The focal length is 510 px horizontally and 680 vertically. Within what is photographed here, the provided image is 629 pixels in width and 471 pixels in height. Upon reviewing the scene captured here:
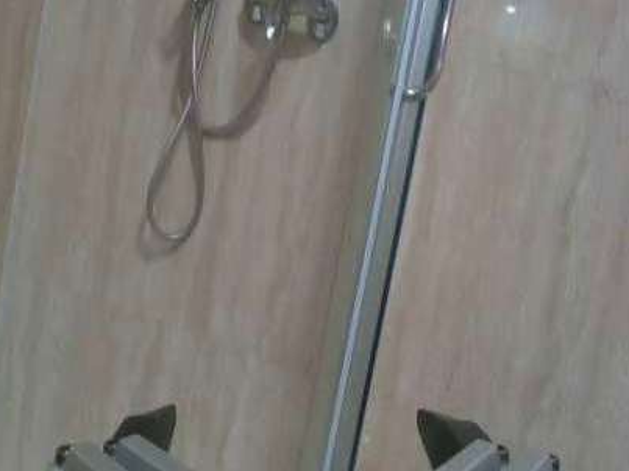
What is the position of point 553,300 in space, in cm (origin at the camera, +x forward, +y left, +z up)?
(120.6, -54.2, -11.1)

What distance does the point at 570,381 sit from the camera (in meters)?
1.205

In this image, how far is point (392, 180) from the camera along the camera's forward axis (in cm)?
77.9

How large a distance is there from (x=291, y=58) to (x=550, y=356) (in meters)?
0.794

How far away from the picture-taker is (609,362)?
120.4 centimetres

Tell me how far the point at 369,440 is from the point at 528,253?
1.602 ft

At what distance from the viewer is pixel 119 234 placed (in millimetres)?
1222

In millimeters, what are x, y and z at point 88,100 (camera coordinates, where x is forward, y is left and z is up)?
(1226, 564, 253)

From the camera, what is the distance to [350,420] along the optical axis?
78.9cm

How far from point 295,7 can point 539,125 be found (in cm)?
59.1

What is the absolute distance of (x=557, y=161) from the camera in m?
1.207

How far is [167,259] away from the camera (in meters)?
1.220

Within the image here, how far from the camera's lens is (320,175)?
3.991ft

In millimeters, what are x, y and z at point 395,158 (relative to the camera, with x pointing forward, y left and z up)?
(775, -119, 87)

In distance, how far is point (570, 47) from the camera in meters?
1.206

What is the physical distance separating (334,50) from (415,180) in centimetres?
29.9

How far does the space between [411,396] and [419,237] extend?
0.918ft

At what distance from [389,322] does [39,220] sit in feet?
2.892
